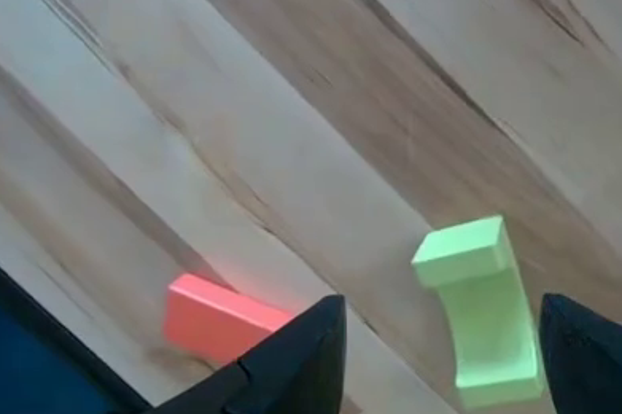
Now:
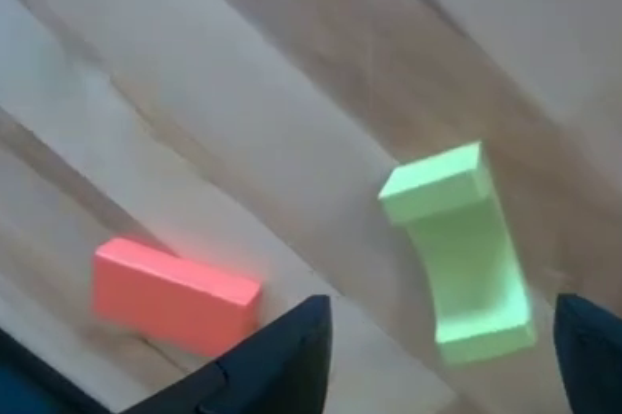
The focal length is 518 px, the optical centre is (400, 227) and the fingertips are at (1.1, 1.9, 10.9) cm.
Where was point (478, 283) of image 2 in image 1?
[495, 340]
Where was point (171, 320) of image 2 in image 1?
[228, 348]
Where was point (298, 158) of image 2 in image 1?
[345, 218]
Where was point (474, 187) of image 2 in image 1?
[495, 259]
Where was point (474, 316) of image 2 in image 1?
[490, 367]
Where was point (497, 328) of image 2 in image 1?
[509, 379]
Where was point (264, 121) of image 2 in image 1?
[319, 186]
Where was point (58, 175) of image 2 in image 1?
[144, 221]
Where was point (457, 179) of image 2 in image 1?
[480, 251]
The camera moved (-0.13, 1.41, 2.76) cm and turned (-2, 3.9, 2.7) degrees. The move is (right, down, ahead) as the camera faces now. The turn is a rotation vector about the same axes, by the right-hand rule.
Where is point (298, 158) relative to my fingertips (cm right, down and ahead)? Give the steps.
Same point in image 1: (345, 218)
Lens distortion: small
With the camera's turn undone = (345, 218) rotated by (2, -3.9, -2.7) degrees = (308, 203)
Shift in y = 203 - 158 = 45 px
Pixels from centre = 203 - 227 = -24 px
Depth = (focal length * move down - pixels from centre * move ahead) / shift = (518 * 1.41 - (-24) * 2.76) / 45 = (730.38 - (-66.24)) / 45 = 796.62 / 45 = 17.7 cm
Right of the camera = (x - centre x) * depth / focal length = (298 - 400) * 17.7 / 518 = -3.5 cm
Down from the camera = (y - centre y) * depth / focal length = (158 - 227) * 17.7 / 518 = -2.4 cm
Offset = (right, down, depth) - fingertips = (-3.5, -2.4, 17.7) - (1.1, 1.9, 10.9) = (-4.6, -4.3, 6.8) cm
Between the fingers? no
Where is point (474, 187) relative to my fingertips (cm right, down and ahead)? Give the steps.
Same point in image 1: (495, 259)
Lens distortion: small
With the camera's turn undone = (495, 259) rotated by (2, -3.9, -2.7) degrees = (460, 237)
Shift in y = 237 - 187 = 50 px
Pixels from centre = 237 - 227 = 10 px
Depth = (focal length * move down - pixels from centre * move ahead) / shift = (518 * 1.41 - 10 * 2.76) / 50 = (730.38 - 27.6) / 50 = 702.78 / 50 = 14.1 cm
Right of the camera = (x - centre x) * depth / focal length = (474 - 400) * 14.1 / 518 = 2.0 cm
Down from the camera = (y - centre y) * depth / focal length = (187 - 227) * 14.1 / 518 = -1.1 cm
Offset = (right, down, depth) - fingertips = (2.0, -1.1, 14.1) - (1.1, 1.9, 10.9) = (0.9, -3.0, 3.2) cm
Between the fingers? no
